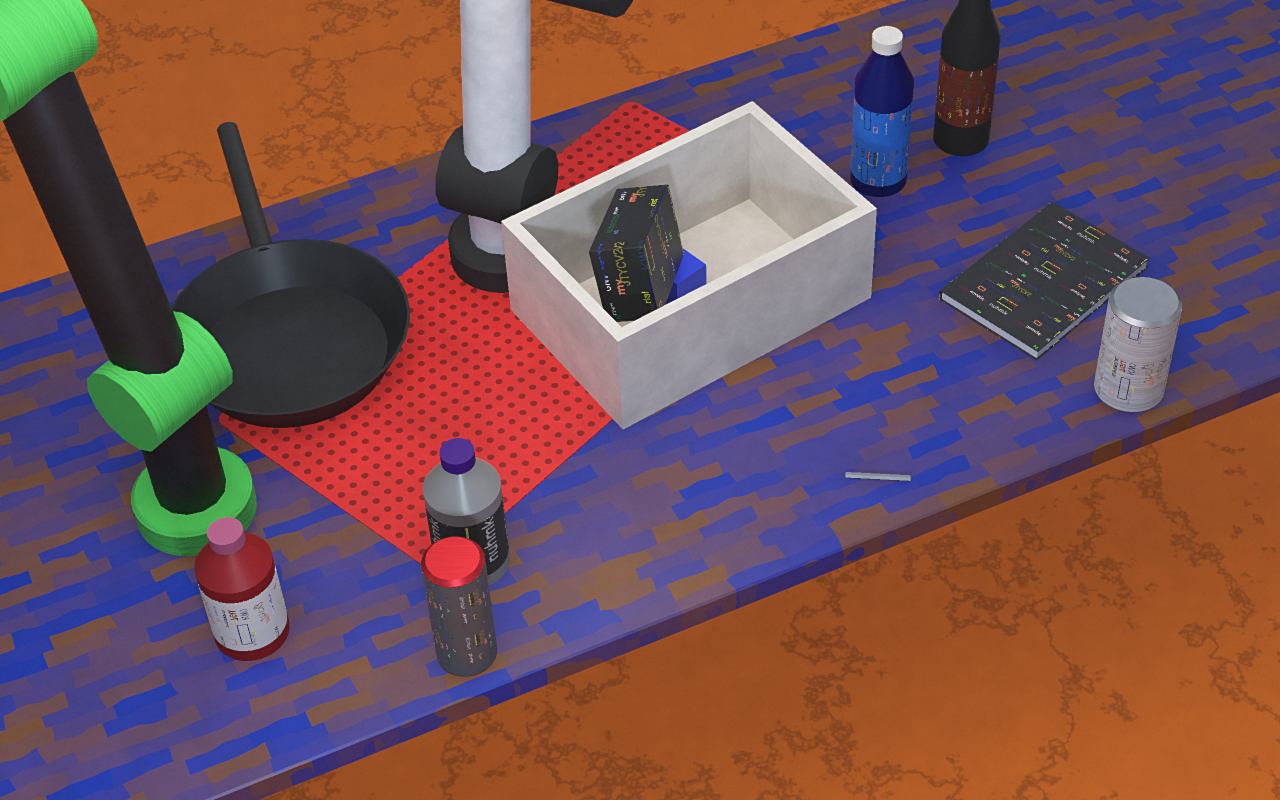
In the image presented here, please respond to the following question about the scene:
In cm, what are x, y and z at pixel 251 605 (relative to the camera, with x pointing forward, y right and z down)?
(184.5, -32.9, 17.4)

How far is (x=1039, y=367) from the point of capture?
2.10m

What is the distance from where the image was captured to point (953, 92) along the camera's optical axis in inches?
88.91

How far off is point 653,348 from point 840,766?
0.71 meters

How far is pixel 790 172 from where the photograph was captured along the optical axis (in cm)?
217.3

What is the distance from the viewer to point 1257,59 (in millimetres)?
2409

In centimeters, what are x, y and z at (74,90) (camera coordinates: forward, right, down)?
(168.5, -43.8, -24.0)

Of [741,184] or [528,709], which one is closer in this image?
[741,184]

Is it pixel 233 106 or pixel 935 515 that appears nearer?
pixel 935 515

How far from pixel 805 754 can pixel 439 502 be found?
2.671 ft

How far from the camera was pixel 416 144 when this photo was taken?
327.7 centimetres

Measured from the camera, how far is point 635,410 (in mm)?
2058

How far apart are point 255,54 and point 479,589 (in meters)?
1.84

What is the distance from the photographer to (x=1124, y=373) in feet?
6.63

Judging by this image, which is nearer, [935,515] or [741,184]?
[935,515]

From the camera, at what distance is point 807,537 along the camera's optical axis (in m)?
1.97

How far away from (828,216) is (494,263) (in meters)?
0.34
